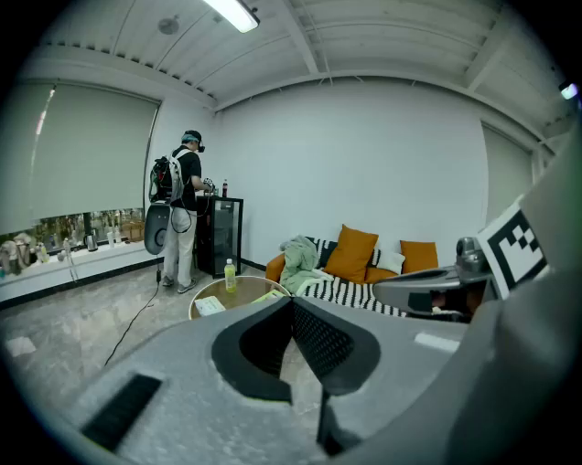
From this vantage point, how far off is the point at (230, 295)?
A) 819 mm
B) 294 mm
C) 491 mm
A)
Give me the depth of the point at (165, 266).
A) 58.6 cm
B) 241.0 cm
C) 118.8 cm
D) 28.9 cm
C)
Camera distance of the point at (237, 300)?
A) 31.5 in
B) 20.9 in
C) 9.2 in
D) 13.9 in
A)
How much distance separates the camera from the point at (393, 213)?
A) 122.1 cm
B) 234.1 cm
A)
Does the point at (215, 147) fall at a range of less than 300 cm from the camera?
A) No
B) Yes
B)
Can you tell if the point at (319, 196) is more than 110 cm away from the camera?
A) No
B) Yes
B)
